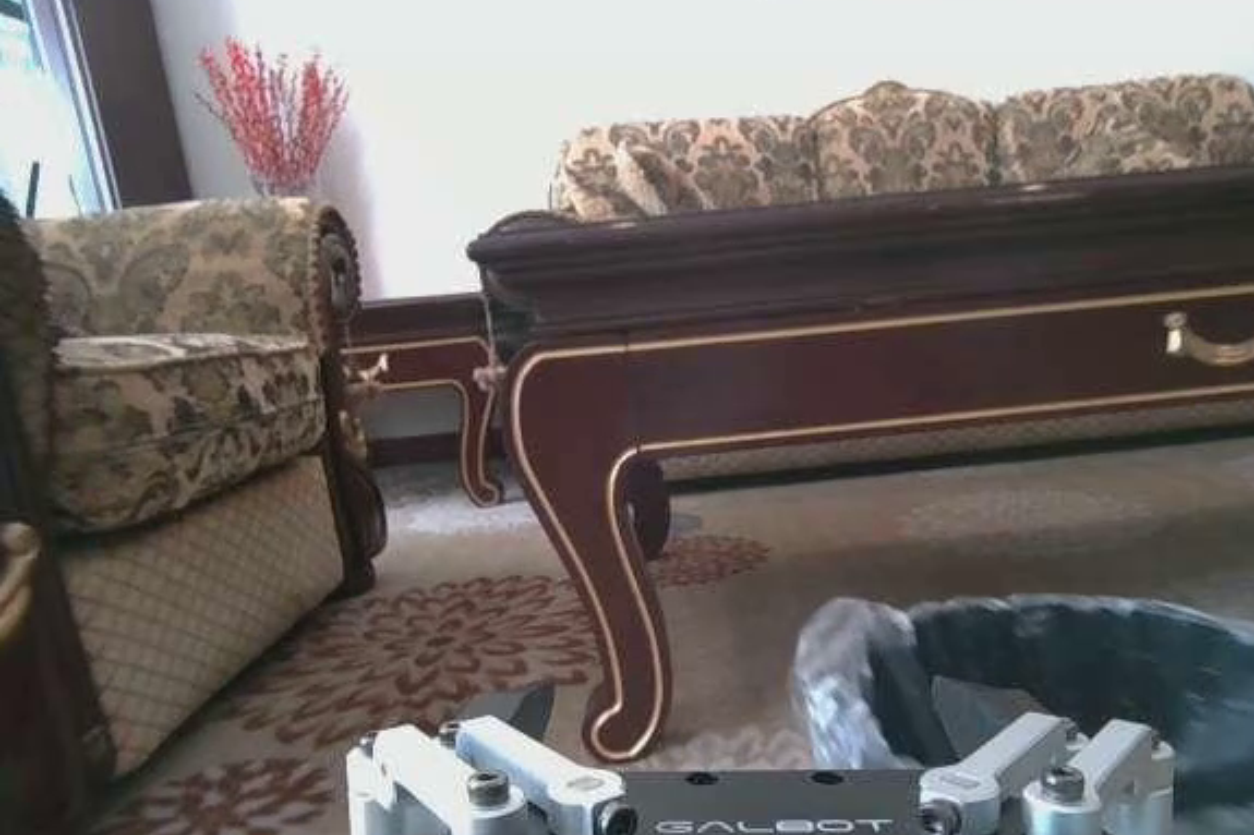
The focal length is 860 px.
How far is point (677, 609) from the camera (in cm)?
128.5
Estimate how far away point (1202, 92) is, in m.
2.460
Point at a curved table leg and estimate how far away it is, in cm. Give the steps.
Location: (579, 472)
Opposite edges: (554, 351), (649, 746)
Size in pixels = √((649 - 554)² + (746 - 351)²) = 406 px
True size ≈ 39.8 cm
Distance from the camera = focal length × true size / size in pixels = 860 × 39.8 / 406 = 84.3 cm
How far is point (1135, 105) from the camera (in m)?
2.441
